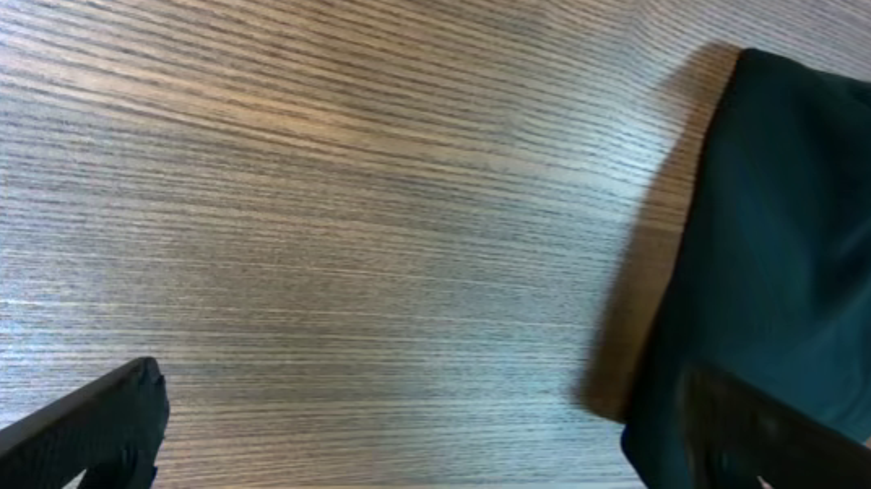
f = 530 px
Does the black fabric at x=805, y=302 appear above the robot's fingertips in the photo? yes
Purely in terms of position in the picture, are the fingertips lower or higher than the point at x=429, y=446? higher
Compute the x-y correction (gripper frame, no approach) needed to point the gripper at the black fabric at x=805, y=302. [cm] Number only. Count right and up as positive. 16.7, -7.0
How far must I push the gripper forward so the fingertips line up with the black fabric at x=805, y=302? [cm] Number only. 11.6
